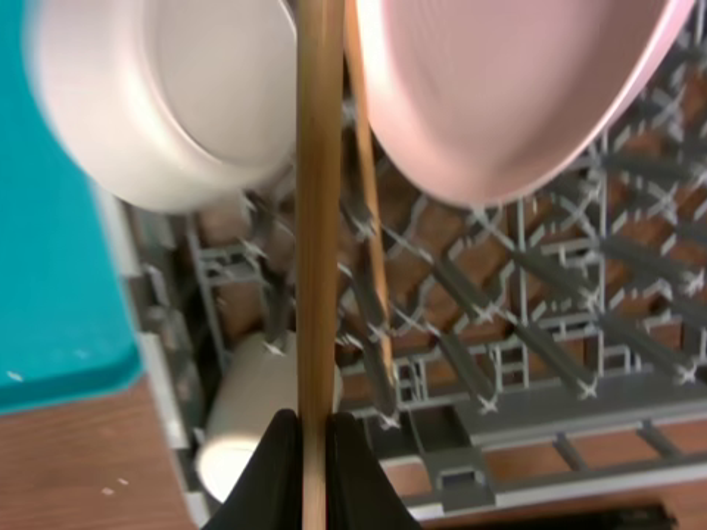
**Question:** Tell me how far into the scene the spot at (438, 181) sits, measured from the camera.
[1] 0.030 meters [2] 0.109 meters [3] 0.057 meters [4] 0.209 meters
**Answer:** [4] 0.209 meters

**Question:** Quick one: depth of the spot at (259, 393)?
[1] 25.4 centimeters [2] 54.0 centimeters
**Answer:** [1] 25.4 centimeters

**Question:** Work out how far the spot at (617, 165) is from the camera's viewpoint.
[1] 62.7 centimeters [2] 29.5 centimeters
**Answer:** [2] 29.5 centimeters

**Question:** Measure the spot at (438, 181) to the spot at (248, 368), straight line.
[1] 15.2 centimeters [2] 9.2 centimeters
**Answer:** [1] 15.2 centimeters

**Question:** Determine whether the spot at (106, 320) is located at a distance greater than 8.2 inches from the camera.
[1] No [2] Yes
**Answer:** [2] Yes

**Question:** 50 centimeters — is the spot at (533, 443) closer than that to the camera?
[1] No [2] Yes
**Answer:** [2] Yes

